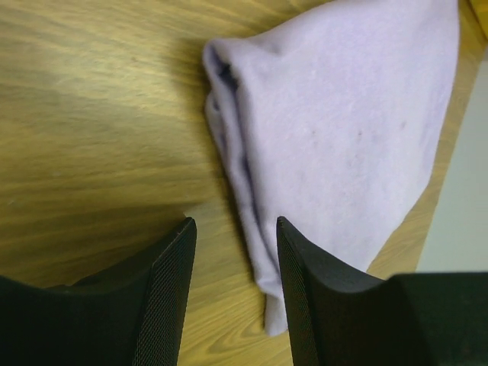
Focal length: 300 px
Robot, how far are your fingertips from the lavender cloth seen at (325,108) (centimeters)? 8.6 cm
